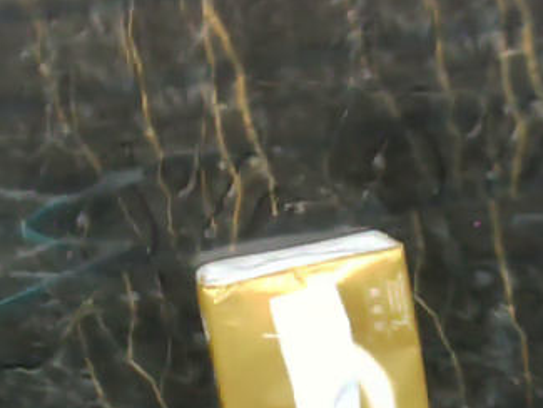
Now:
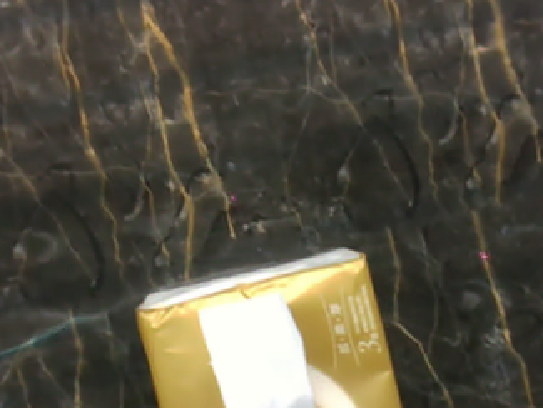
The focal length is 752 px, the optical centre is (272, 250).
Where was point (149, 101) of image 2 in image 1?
[205, 87]
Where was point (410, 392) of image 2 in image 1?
[423, 358]
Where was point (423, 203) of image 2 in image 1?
[447, 191]
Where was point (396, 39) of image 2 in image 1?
[434, 39]
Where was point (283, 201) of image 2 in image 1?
[322, 184]
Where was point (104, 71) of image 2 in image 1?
[165, 58]
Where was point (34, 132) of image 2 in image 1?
[98, 113]
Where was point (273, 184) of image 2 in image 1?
[314, 169]
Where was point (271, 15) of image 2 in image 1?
[321, 13]
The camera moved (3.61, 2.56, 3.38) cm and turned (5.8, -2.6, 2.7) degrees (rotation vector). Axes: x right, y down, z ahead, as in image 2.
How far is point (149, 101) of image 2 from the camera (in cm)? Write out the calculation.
Same point in image 1: (205, 87)
Lens distortion: small
Corrected for the turn = (205, 87) rotated by (-5.8, 2.6, -2.7) degrees = (234, 168)
Disparity in x = 234 - 149 = 85 px
Pixels from centre = 234 - 272 = -38 px
Depth = (focal length × move right - pixels from centre × move ahead) / disparity = (752 × 3.61 - (-38) × 3.38) / 85 = (2714.72 - (-128.44)) / 85 = 2843.16 / 85 = 33.4 cm
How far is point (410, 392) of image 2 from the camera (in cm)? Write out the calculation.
Same point in image 1: (423, 358)
Lens distortion: small
Corrected for the turn = (423, 358) rotated by (-5.8, 2.6, -2.7) degrees = (469, 430)
Disparity in x = 469 - 410 = 59 px
Pixels from centre = 469 - 272 = 197 px
Depth = (focal length × move right - pixels from centre × move ahead) / disparity = (752 × 3.61 - 197 × 3.38) / 59 = (2714.72 - 665.86) / 59 = 2048.86 / 59 = 34.7 cm
